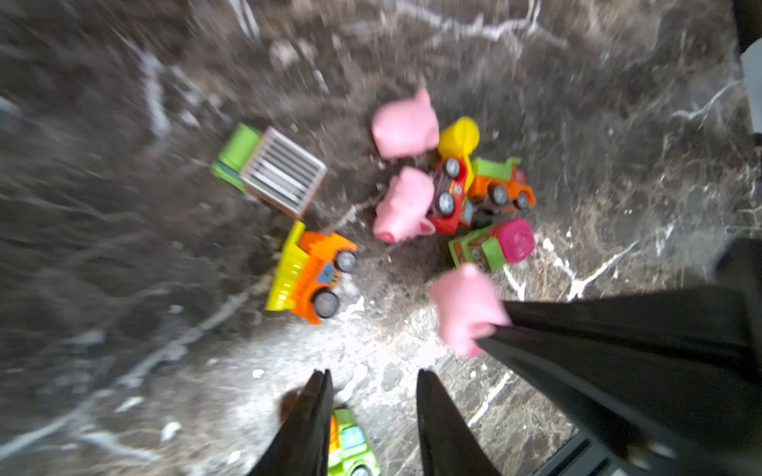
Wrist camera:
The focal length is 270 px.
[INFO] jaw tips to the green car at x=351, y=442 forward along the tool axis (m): 0.017
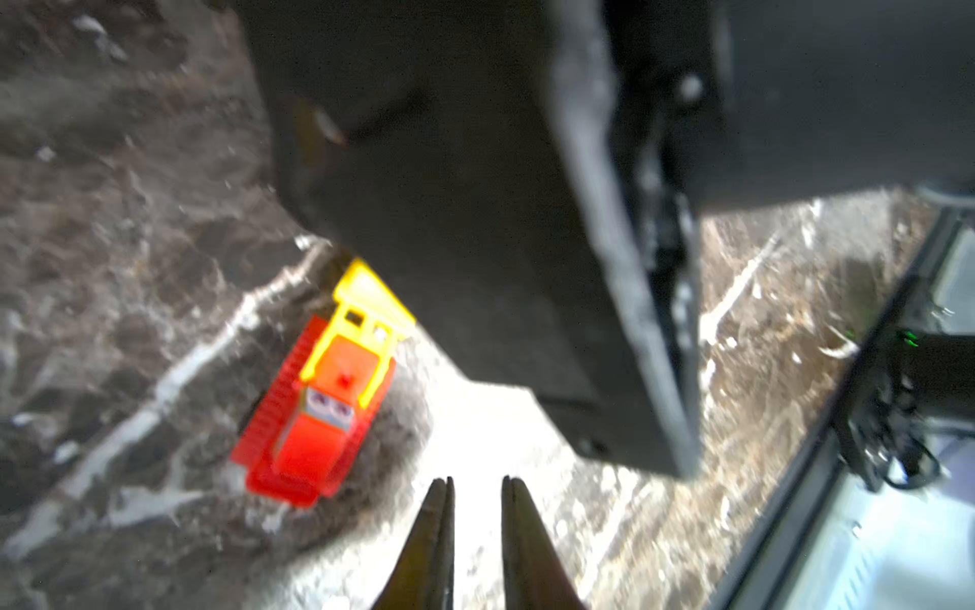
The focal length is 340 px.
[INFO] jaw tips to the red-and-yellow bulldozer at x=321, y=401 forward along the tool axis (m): 0.006
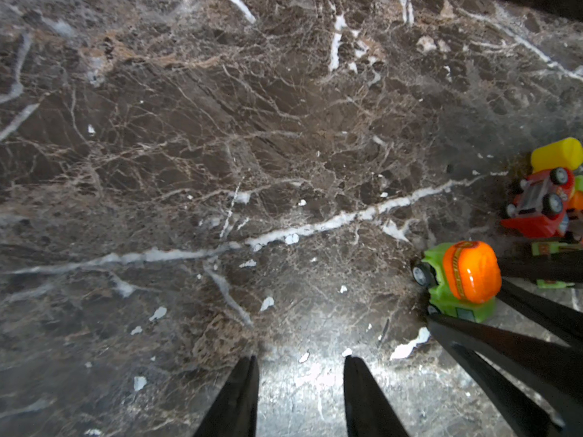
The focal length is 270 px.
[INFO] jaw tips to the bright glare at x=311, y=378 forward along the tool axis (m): 0.033
